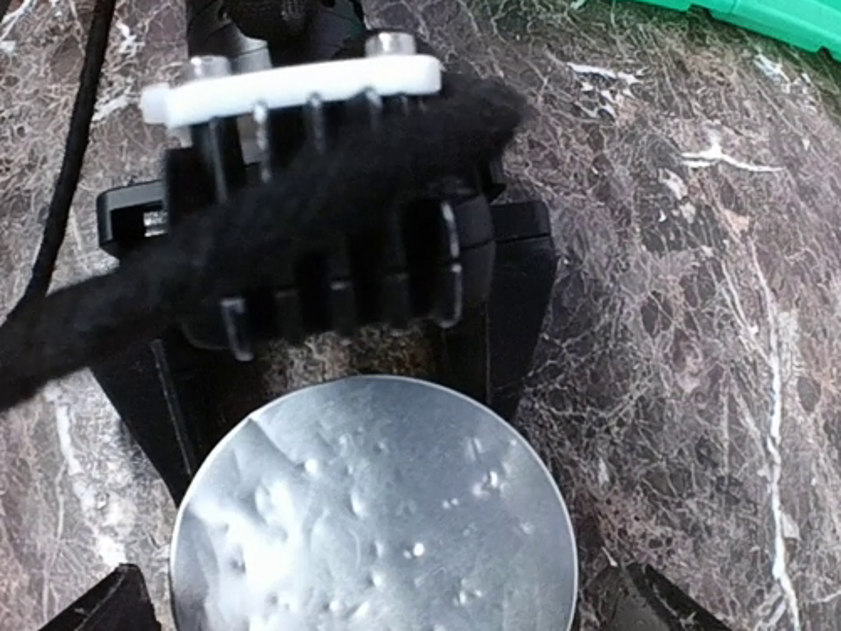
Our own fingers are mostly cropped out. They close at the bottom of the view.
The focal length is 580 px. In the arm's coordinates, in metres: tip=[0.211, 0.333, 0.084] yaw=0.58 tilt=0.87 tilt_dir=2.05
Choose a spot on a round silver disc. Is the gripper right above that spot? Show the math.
Round silver disc: pixel (375, 541)
Going straight down, the gripper lands at: (378, 600)
Gap right in the image ≈ -0.001 m
Gap up in the image ≈ 0.011 m
Image right, in the arm's axes = (cos(yaw), sin(yaw)) = (cos(0.58), sin(0.58)) = (0.836, 0.548)
Image up, in the arm's axes = (-sin(yaw), cos(yaw)) = (-0.548, 0.836)
Move = gap right · image right + gap up · image up = -0.001 · (0.836, 0.548) + 0.011 · (-0.548, 0.836) = (-0.007, 0.009) m
Goal = tip + move = (0.211, 0.333) + (-0.007, 0.009) = (0.204, 0.342) m
Length of the move = √((-0.007)² + 0.009²) = 0.011 m
Lined up (within 0.02 m)? 0.011 < 0.02, so yes
